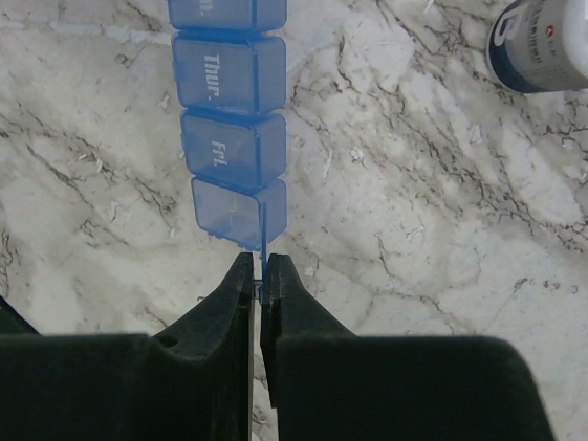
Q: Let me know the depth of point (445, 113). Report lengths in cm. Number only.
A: 23.0
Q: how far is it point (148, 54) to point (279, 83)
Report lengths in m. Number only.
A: 0.101
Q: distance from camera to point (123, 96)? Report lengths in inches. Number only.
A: 8.5
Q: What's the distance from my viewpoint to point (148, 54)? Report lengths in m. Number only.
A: 0.211
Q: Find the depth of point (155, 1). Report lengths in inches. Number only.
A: 8.1
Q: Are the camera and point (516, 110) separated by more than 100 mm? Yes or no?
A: yes
